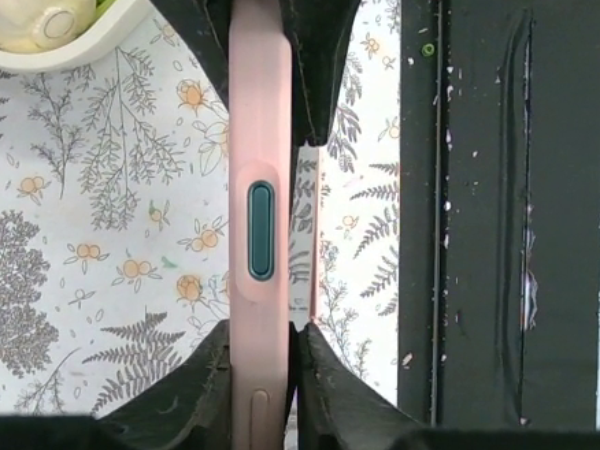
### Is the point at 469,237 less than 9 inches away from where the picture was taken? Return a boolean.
False

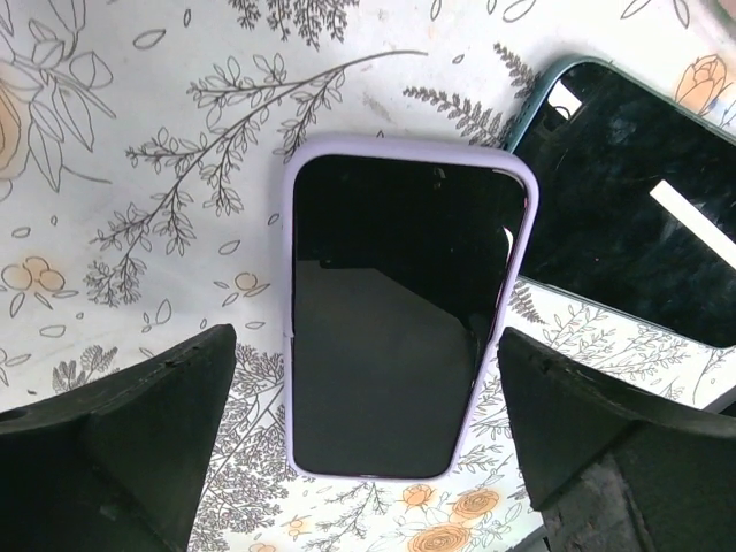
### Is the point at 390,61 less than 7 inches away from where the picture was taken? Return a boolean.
True

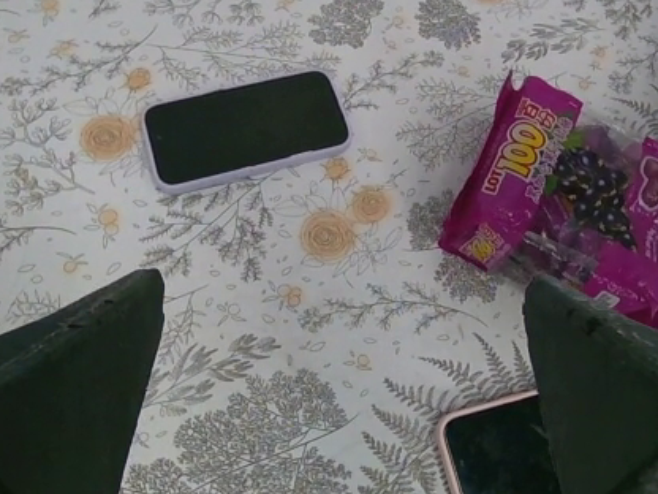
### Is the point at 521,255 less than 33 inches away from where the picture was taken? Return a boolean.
True

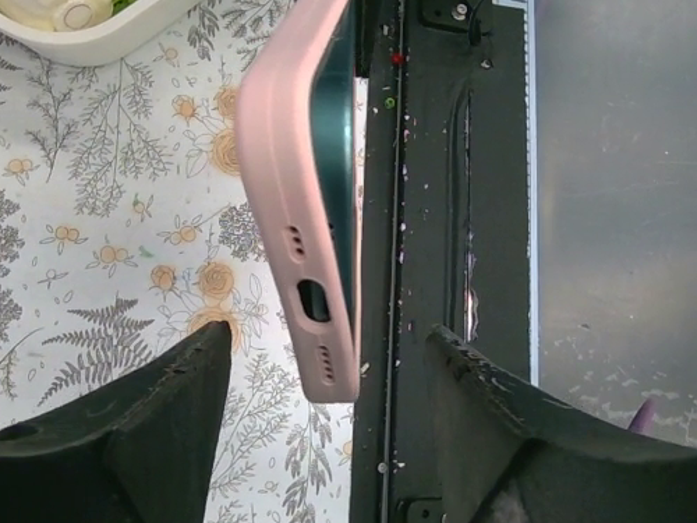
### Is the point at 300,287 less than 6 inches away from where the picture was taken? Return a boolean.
True

